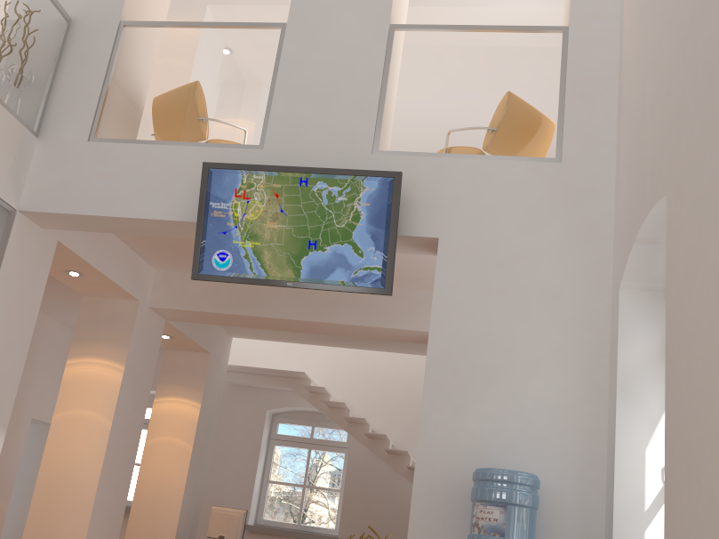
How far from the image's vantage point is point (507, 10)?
8532mm

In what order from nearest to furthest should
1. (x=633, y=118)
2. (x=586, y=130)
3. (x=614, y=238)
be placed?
(x=633, y=118) < (x=614, y=238) < (x=586, y=130)

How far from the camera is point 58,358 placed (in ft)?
37.3

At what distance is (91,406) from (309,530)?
4.76 meters

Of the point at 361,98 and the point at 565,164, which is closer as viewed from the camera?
the point at 565,164

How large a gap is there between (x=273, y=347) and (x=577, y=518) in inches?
308

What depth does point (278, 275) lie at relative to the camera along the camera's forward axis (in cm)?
528

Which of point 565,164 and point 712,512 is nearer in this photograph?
point 712,512

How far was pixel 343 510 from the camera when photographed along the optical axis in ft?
36.1

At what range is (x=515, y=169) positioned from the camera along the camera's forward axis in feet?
17.6

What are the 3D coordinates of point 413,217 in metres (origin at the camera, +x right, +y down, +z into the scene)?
(0.37, -0.35, 5.37)

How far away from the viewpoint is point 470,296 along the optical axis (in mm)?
5119

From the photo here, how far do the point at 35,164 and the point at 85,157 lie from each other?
1.34 feet

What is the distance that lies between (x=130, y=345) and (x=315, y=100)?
345 centimetres

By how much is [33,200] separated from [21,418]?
576cm

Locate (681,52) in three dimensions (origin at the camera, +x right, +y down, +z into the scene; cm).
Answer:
(137, -92, 339)

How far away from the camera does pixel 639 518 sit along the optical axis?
424 cm

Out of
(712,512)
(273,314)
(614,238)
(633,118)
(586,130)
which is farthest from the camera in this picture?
(273,314)

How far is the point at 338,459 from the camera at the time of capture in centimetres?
1333

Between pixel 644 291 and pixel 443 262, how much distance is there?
1.27 metres

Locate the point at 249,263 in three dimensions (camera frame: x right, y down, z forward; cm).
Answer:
(-75, -4, 533)

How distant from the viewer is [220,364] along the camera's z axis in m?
10.4

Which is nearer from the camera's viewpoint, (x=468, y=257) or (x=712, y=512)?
(x=712, y=512)
